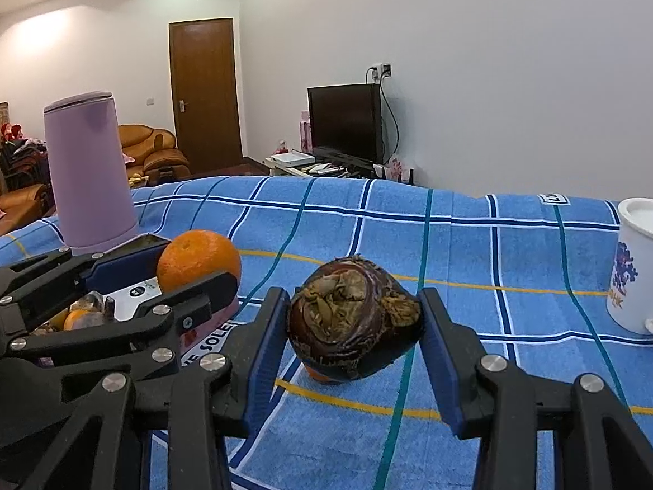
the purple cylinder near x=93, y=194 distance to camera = 39 centimetres
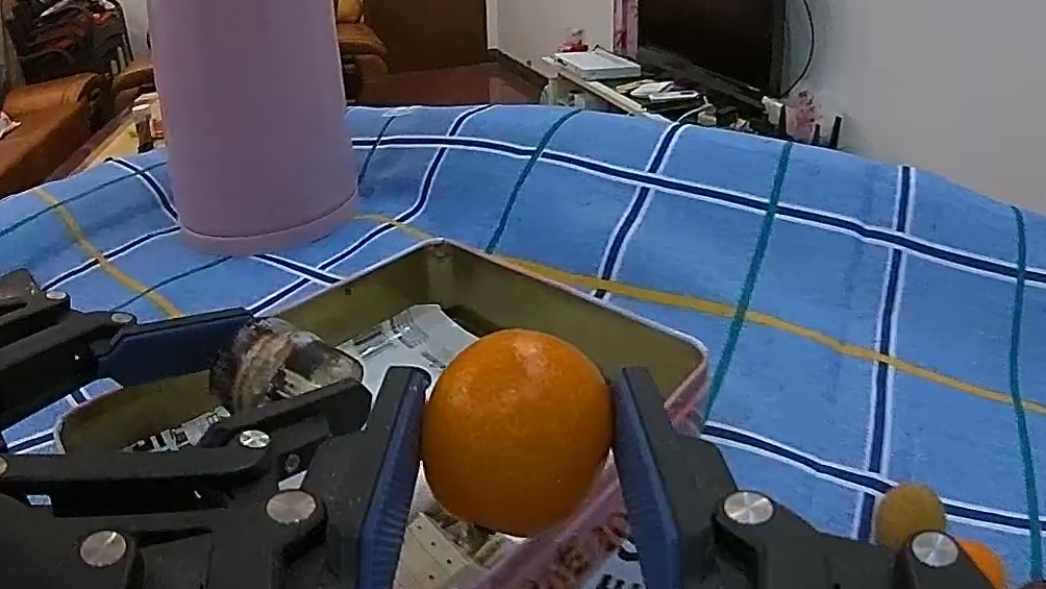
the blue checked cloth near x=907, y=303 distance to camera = 29 centimetres
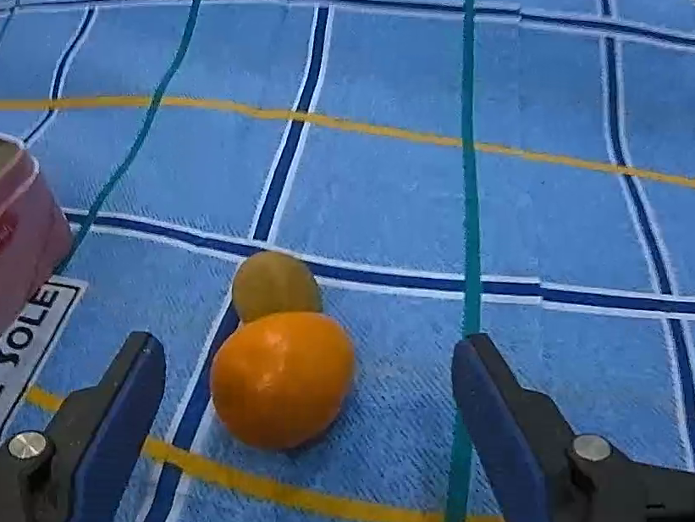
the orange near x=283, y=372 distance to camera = 12 centimetres
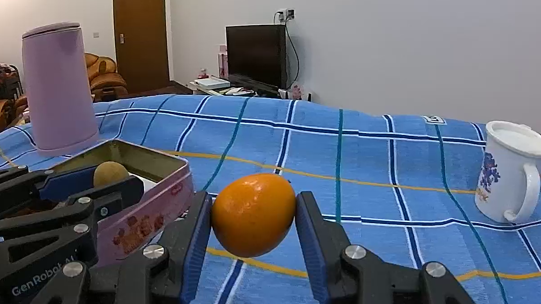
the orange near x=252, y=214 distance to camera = 11 centimetres
